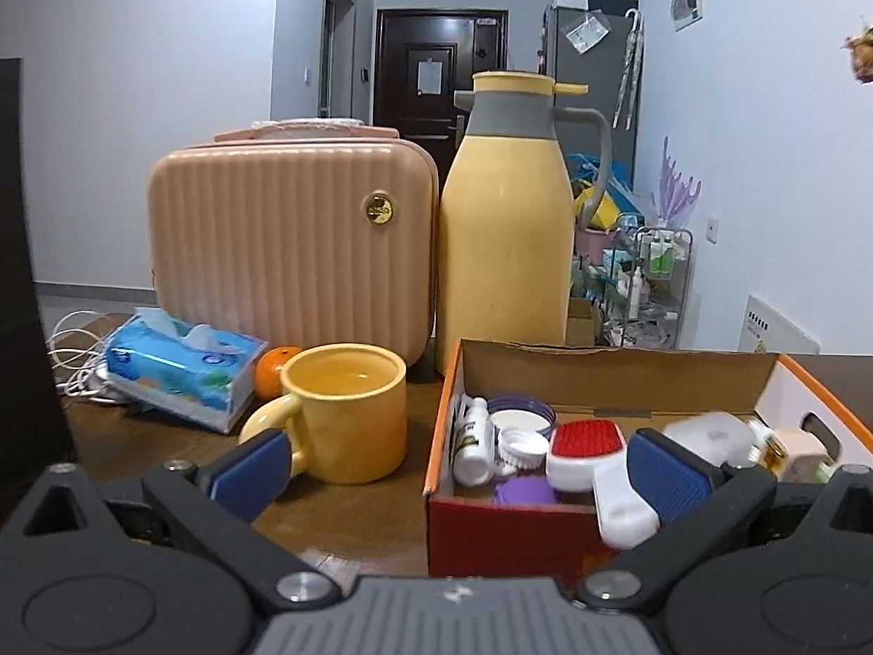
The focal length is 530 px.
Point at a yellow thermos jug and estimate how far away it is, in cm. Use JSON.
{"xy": [506, 228], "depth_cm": 48.6}
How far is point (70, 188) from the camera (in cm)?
262.8
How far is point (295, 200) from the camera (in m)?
0.474
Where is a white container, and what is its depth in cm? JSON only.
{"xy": [710, 433], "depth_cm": 30.1}
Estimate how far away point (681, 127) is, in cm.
212.2
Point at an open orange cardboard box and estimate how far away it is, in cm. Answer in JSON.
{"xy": [612, 369], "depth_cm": 47.3}
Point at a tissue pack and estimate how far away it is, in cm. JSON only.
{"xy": [181, 366], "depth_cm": 40.3}
